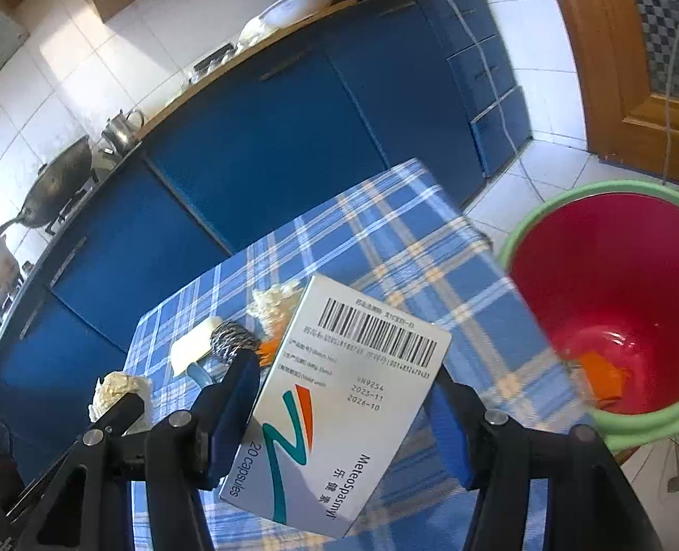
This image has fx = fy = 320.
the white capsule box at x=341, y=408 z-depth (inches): 3.6
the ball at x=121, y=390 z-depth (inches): 7.0
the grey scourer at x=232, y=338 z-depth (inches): 11.0
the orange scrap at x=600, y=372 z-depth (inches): 11.8
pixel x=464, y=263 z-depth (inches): 9.8
